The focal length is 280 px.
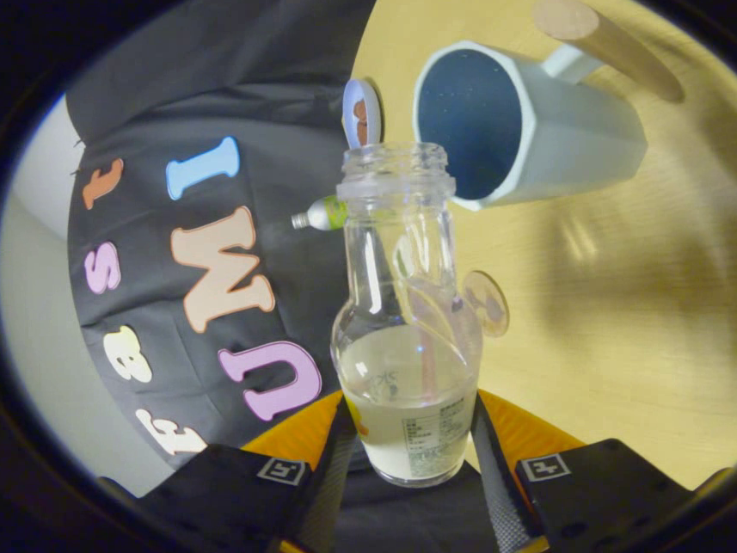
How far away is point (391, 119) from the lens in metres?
0.375

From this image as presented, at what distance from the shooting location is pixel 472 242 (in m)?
0.300

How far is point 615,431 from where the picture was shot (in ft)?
0.464

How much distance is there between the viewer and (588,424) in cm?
17.5

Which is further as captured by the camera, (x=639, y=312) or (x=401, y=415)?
(x=639, y=312)

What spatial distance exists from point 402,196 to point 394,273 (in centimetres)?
2.8

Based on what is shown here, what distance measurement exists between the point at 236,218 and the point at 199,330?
0.411 metres

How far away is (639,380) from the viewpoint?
0.125m

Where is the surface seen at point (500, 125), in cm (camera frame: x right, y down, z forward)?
(7.2, -10.2, 12.9)

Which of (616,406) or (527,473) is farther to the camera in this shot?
(616,406)

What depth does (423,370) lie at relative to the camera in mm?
92

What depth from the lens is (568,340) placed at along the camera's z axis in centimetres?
19.8

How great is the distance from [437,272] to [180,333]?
0.950m

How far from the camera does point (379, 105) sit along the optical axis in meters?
0.392

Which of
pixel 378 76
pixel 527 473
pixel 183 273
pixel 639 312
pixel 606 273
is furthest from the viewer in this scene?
pixel 183 273

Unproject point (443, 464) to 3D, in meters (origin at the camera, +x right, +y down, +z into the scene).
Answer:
(0.033, 0.111, 0.110)

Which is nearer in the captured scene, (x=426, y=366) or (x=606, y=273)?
(x=426, y=366)

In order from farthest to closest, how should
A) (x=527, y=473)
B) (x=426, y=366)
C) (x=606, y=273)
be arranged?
1. (x=606, y=273)
2. (x=426, y=366)
3. (x=527, y=473)

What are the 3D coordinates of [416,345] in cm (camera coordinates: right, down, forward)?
(1.6, 2.7, 9.2)

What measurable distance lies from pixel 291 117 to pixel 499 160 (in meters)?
0.906

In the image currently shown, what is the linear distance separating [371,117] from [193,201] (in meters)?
0.681

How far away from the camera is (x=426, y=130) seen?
13.9 cm

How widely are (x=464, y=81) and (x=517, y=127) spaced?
0.149 feet
